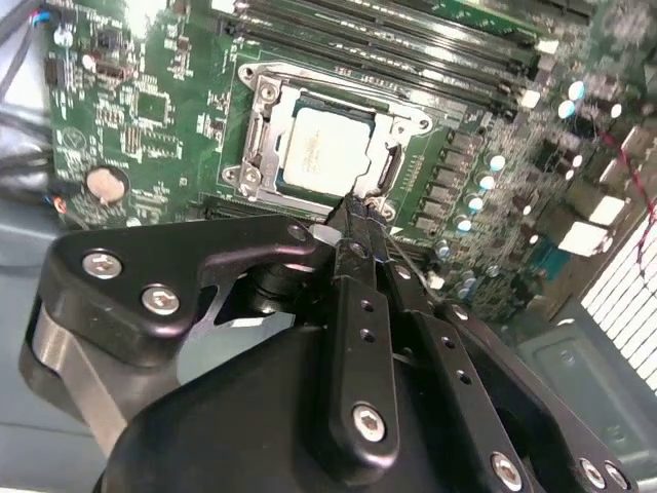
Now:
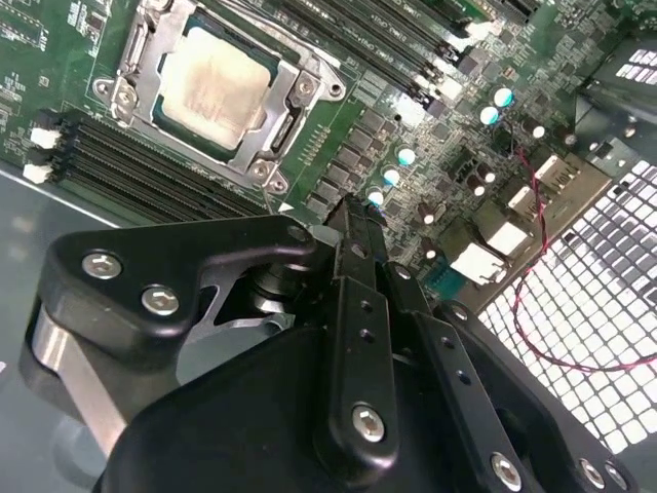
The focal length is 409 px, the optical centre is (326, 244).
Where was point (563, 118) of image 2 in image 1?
[634, 90]
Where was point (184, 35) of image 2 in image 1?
[293, 116]
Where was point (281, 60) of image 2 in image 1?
[376, 113]
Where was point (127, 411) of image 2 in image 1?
on the gripper
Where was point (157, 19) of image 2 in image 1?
[270, 110]
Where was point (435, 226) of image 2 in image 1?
[531, 213]
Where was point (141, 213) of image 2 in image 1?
hidden
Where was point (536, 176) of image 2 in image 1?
[623, 147]
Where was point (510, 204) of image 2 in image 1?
[601, 179]
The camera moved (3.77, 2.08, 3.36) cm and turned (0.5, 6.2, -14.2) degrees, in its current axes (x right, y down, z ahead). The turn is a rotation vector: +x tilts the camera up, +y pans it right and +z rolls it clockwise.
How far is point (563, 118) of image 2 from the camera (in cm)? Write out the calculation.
Match in image 1: (634, 90)
Lens distortion: small
Corrected for the turn = (634, 90) rotated by (-0.5, -6.2, 14.2) degrees = (594, 174)
Disparity in y = 174 − 118 = 56 px
Pixels from centre = 174 − 244 = -70 px
Depth = (focal length × move down − pixels from centre × move ahead) ÷ disparity = (409 × 2.08 − (-70) × 3.36) ÷ 56 = (850.72 − (-235.2)) ÷ 56 = 1085.92 ÷ 56 = 19.4 cm
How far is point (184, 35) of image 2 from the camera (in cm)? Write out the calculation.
Match in image 1: (293, 116)
Lens distortion: small
Corrected for the turn = (293, 116) rotated by (-0.5, -6.2, 14.2) degrees = (281, 109)
Disparity in x = 281 − 184 = 97 px
Pixels from centre = 281 − 326 = -45 px
Depth = (focal length × move right − pixels from centre × move ahead) ÷ disparity = (409 × 3.77 − (-45) × 3.36) ÷ 97 = (1541.93 − (-151.2)) ÷ 97 = 1693.13 ÷ 97 = 17.5 cm
